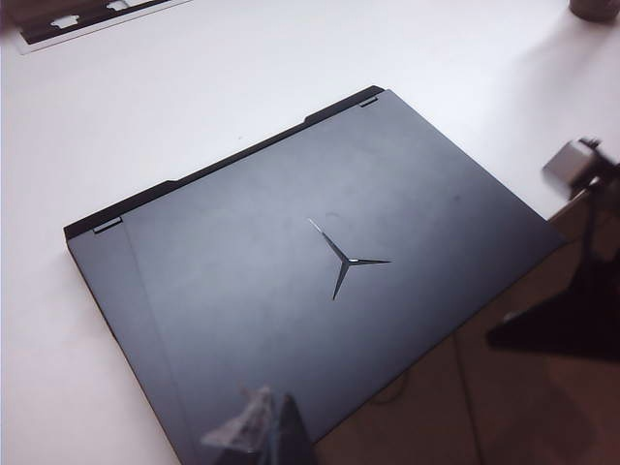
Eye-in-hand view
Robot, how far forward along the approach axis is the laptop from your fingertips in cm? A rough figure will do. Use a full sentence.
The forward distance from the fingertips along the tool axis to the laptop is 25 centimeters.

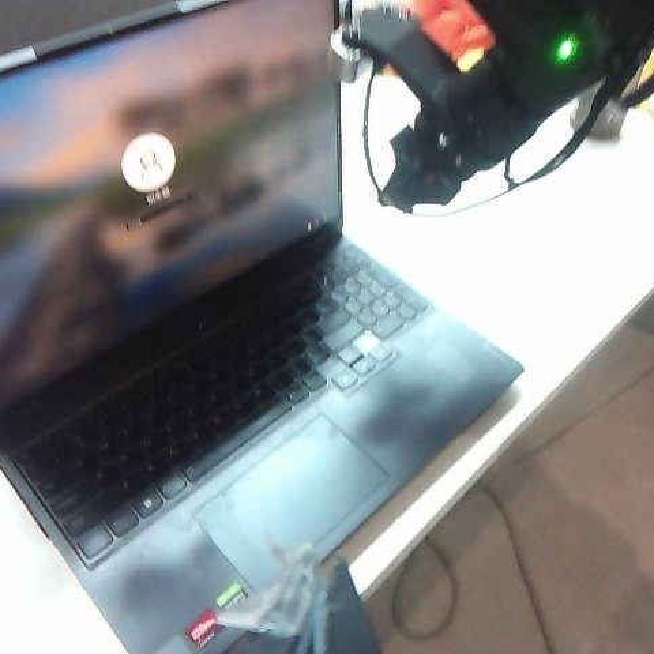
Robot, how far forward along the approach axis is the laptop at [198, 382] from your fingertips in cm? A rough figure will do. Use a full sentence.
The forward distance from the fingertips along the tool axis to the laptop is 35 centimeters.

